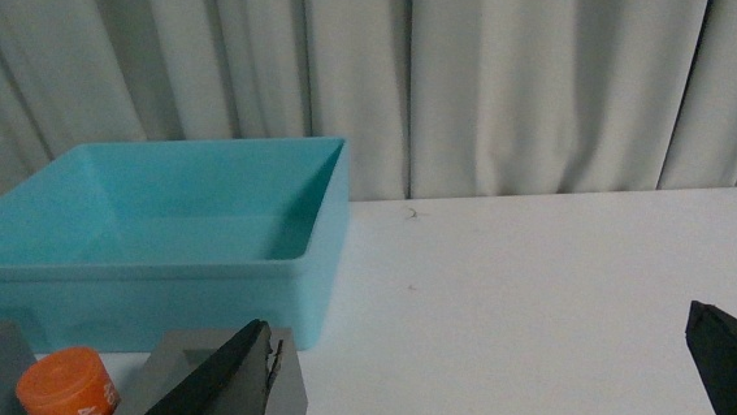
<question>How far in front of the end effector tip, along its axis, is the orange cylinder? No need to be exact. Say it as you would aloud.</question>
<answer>One hundred forty-two millimetres.</answer>
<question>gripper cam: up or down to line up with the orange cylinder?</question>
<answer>Down.</answer>
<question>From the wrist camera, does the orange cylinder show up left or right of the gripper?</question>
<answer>Left.</answer>
